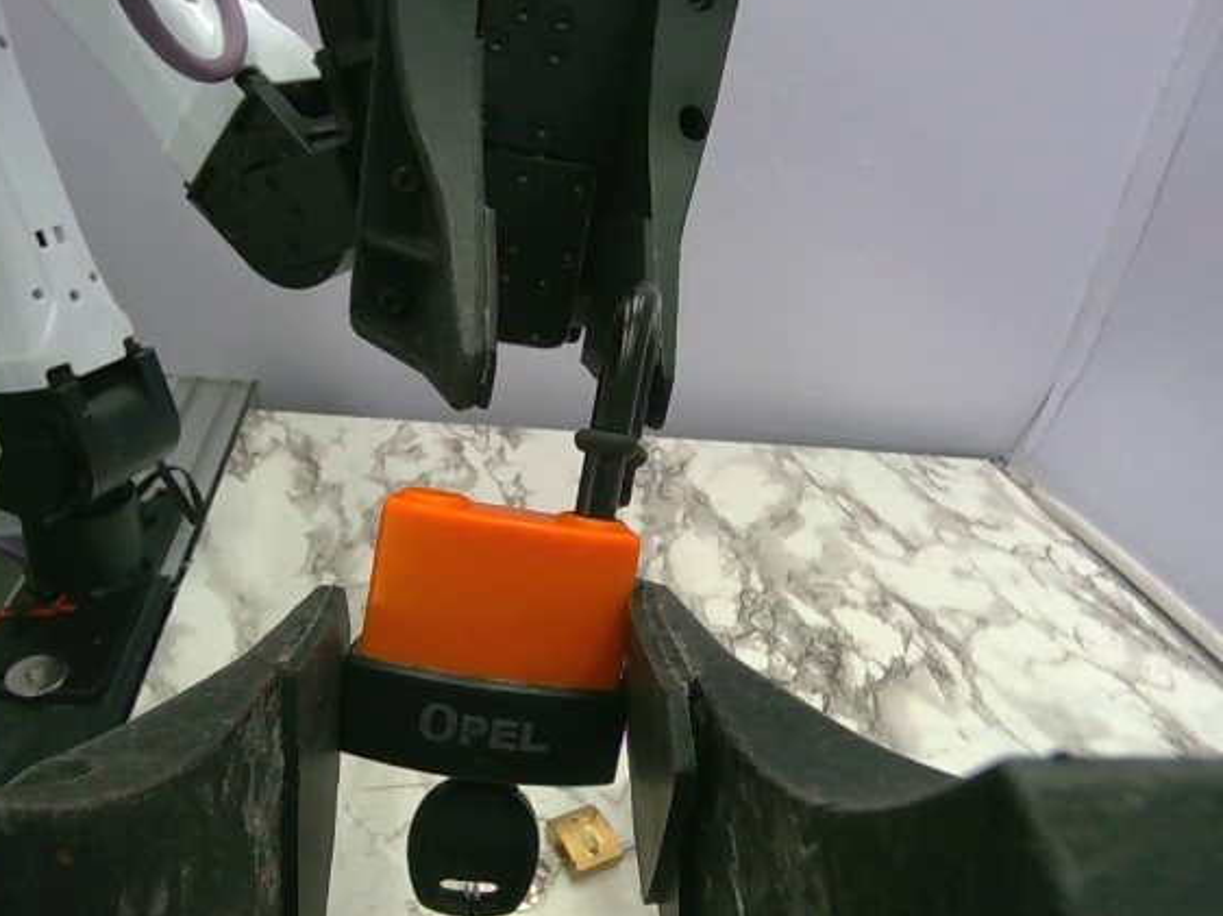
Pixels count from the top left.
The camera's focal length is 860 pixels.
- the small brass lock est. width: 29 mm.
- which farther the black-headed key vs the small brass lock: The small brass lock.
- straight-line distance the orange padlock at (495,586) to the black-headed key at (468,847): 47 mm.
